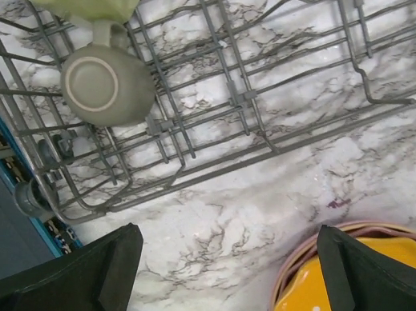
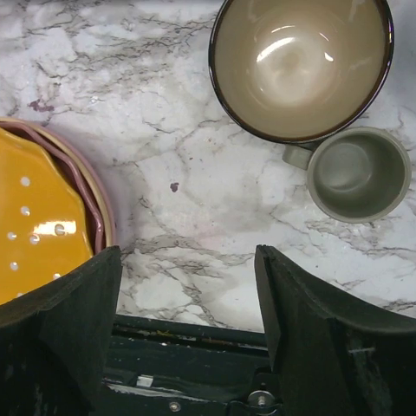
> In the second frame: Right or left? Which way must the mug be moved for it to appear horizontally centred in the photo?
left
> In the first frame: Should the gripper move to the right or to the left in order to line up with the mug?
left
